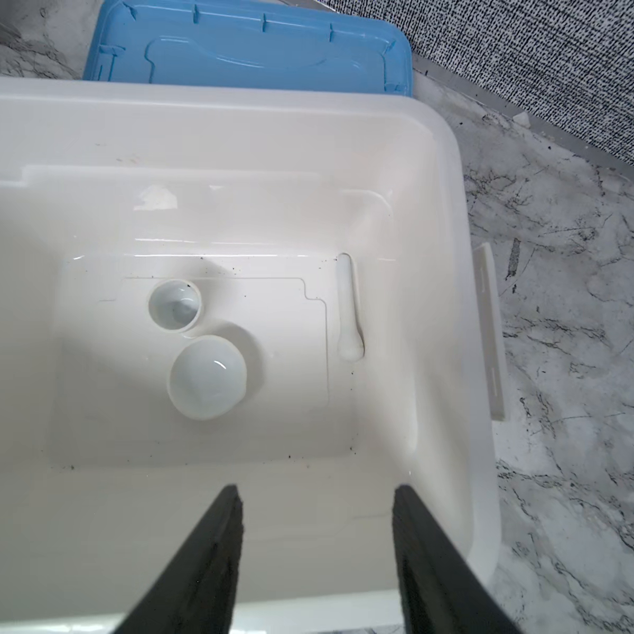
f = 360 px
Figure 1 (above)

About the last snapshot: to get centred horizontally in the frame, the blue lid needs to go right.
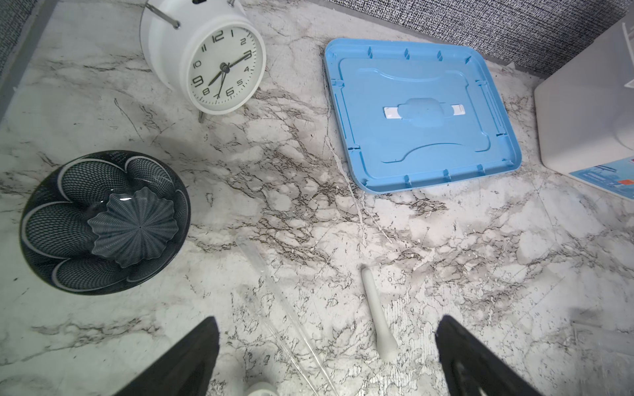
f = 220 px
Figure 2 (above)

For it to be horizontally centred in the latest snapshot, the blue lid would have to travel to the left.
